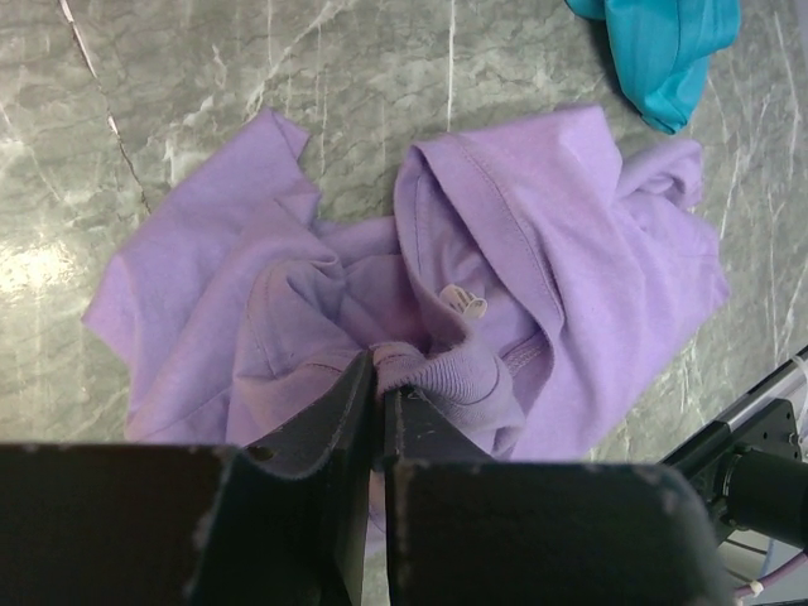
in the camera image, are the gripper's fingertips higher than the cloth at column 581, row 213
no
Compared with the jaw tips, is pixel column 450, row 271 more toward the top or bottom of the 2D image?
top
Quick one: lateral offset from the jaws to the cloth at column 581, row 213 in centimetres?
right by 9.5
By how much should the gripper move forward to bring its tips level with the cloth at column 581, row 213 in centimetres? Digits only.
11.4
